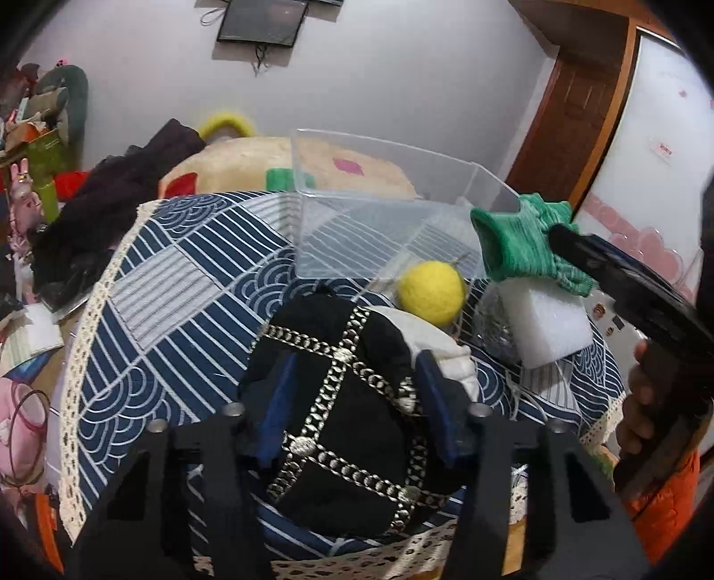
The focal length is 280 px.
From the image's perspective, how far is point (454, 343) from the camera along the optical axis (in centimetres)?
16.3

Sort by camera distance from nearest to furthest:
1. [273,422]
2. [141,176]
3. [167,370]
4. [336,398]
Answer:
[273,422] < [336,398] < [167,370] < [141,176]

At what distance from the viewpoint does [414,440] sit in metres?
0.09

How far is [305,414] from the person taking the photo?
94 millimetres

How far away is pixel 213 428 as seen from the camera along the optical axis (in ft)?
0.21

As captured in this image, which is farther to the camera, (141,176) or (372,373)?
(141,176)

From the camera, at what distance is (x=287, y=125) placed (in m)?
1.29

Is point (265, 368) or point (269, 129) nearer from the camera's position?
point (265, 368)

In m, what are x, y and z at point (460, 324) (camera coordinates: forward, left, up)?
(0.206, -0.082, -0.028)

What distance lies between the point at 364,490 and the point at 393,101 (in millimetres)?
1771

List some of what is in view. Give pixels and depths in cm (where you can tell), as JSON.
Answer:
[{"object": "white drawstring pouch", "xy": [438, 343], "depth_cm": 15.7}, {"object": "clear plastic bin", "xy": [379, 215]}, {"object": "black cap", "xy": [338, 401], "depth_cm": 9.9}, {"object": "yellow felt ball", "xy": [430, 292], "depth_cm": 18.1}, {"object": "patterned tablecloth", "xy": [179, 286], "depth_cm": 16.6}]

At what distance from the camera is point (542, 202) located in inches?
6.71

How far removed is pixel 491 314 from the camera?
0.19 metres

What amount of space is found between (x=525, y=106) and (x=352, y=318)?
2.52 metres

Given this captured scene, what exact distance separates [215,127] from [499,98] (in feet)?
6.34

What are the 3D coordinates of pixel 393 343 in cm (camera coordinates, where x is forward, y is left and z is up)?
(12.3, -1.6, -2.5)

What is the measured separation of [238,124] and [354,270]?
143.1cm

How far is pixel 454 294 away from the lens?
7.19 inches
